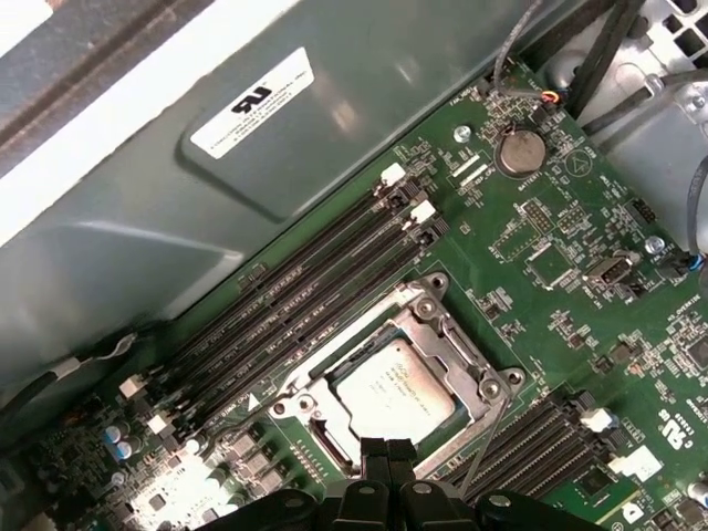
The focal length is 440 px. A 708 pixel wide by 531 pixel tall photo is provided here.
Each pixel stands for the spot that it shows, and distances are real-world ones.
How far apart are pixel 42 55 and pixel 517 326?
0.192 m

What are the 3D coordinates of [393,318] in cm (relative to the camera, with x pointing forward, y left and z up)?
(19.8, -1.8, -2.1)

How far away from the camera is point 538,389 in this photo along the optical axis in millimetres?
199

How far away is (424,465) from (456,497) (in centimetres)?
10.1

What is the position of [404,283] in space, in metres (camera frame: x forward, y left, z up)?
(0.200, -0.023, -0.006)

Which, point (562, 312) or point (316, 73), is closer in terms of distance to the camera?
point (316, 73)

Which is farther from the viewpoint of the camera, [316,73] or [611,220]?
[611,220]

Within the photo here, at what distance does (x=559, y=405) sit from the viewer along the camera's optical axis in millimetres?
190

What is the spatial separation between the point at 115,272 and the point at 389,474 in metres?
0.096

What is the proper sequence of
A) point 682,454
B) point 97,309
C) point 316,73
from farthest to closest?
point 682,454, point 97,309, point 316,73

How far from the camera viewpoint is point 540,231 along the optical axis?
20.1 cm

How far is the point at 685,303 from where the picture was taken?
0.647ft

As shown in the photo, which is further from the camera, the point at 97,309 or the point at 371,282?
the point at 371,282

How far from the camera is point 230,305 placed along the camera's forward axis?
0.202 meters

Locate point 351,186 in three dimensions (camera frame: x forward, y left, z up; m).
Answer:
(0.204, 0.001, 0.040)

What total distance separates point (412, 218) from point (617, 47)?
132mm

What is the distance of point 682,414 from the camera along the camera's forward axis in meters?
0.196

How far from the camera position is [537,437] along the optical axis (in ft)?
0.641

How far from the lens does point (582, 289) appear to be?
19.9 cm

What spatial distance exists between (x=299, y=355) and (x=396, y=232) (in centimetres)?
7.2

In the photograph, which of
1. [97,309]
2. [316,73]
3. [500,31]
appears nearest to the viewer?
[316,73]

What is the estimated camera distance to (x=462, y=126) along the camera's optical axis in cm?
20.2

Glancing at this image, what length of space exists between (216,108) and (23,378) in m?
0.128
